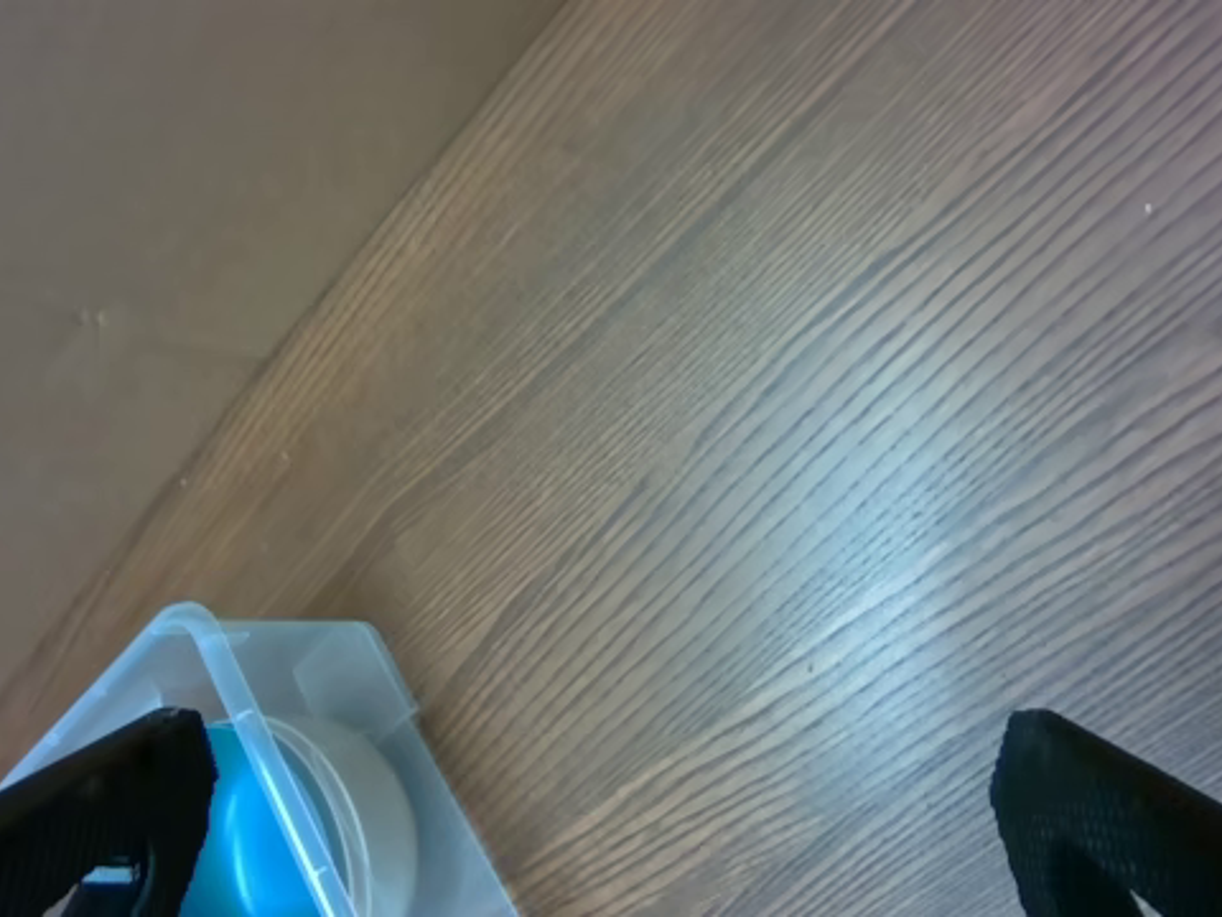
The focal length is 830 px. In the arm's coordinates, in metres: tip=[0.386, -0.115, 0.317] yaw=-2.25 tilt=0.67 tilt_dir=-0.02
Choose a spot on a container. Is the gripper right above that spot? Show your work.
Container: at (288, 683)
Spot straight below the gripper: (895, 582)
Gap right in the picture ≈ -0.326 m
Gap up in the picture ≈ -0.066 m
Picture right, in the arm's axes = (cos(yaw), sin(yaw)) = (cos(-2.25), sin(-2.25)) = (-0.628, -0.778)
Picture up, in the arm's axes = (-sin(yaw), cos(yaw)) = (0.778, -0.628)
Move = gap right · picture right + gap up · picture up = -0.326 · (-0.628, -0.778) + (-0.066) · (0.778, -0.628) = (0.153, 0.295) m
New position = tip + move = (0.386, -0.115) + (0.153, 0.295) = (0.539, 0.180) m
Length of the move = √(0.153² + 0.295²) = 0.332 m
Lined up (within 0.02 m)? 0.332 ≥ 0.02, so no
